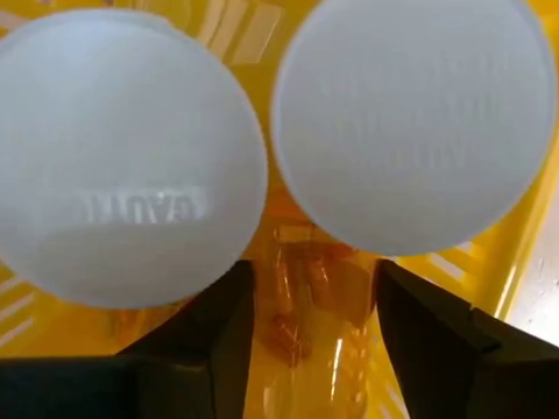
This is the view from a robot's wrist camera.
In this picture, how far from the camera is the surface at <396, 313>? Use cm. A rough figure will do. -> 9 cm
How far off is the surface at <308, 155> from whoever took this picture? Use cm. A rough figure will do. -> 6 cm
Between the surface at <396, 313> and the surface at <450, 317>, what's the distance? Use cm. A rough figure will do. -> 2 cm
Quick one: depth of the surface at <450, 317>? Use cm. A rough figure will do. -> 7 cm
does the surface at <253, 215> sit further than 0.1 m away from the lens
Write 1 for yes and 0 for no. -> 0
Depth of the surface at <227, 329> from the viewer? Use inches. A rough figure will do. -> 3 in
